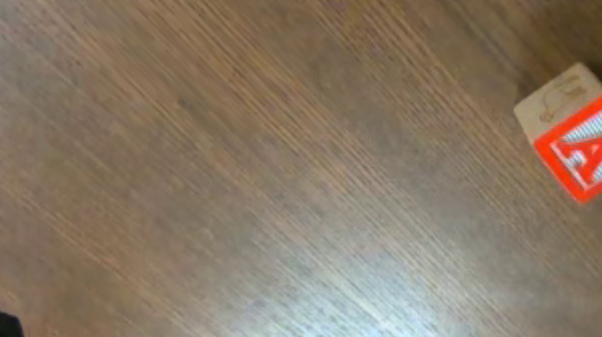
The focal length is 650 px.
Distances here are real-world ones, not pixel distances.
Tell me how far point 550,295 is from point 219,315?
0.471 feet

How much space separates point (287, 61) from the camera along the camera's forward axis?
238 millimetres

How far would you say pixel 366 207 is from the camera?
0.264 meters

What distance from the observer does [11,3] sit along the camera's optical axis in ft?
0.786

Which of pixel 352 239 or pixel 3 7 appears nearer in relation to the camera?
pixel 3 7

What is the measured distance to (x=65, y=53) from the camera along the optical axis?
0.810 feet

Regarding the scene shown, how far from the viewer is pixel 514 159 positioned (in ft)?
0.809

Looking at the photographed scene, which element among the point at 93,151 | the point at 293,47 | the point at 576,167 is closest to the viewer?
the point at 576,167

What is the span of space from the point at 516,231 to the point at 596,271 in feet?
0.129

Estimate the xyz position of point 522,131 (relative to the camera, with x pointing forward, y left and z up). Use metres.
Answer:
(0.241, -0.084, 0.014)

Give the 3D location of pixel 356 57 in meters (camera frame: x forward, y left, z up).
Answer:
(0.235, -0.020, 0.041)

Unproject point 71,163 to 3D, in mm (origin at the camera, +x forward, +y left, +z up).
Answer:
(270, 92, 3)

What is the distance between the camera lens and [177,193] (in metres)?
0.270

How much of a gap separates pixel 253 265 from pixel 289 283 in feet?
0.057

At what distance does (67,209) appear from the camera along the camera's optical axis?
0.919 feet

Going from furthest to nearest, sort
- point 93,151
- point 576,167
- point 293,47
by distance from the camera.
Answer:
point 93,151 → point 293,47 → point 576,167

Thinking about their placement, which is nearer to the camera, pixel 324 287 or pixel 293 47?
pixel 293 47

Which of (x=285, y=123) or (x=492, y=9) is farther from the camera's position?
(x=285, y=123)

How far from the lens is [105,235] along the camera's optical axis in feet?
0.934

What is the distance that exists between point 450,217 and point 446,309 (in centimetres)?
4.7

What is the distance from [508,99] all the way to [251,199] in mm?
108

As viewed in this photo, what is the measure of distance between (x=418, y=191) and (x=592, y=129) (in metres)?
0.074

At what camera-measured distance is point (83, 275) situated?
0.296 meters
